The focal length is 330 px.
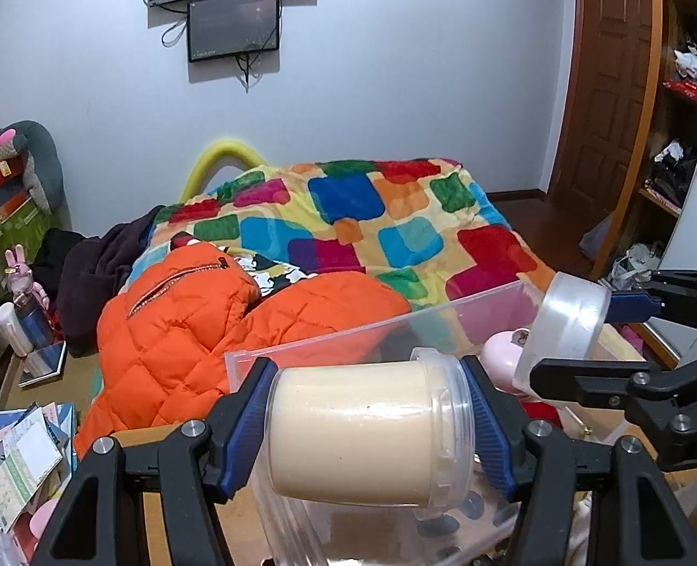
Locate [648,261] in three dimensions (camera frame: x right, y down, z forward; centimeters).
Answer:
(141.1, -9.5, 109.3)

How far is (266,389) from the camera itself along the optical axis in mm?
105

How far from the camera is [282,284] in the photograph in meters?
0.482

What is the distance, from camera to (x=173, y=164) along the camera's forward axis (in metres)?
1.360

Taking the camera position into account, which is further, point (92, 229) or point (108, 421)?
point (92, 229)

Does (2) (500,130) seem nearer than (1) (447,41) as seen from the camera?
No

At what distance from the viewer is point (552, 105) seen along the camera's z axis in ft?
5.835

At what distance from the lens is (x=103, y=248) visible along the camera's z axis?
70.2 centimetres

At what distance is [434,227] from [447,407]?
25.34 inches

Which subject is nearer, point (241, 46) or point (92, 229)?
point (241, 46)

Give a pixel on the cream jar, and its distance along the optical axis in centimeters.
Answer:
(363, 436), 9.2 centimeters

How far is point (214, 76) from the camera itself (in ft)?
3.898

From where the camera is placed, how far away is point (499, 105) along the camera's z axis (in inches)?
66.55

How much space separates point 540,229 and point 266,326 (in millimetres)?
2004

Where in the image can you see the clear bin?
(368,328)

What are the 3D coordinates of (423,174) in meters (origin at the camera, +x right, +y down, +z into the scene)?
(0.185, -0.271, 0.783)

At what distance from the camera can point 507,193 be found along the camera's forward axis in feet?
7.002

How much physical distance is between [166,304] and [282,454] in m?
0.300

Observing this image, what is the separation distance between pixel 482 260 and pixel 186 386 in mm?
553
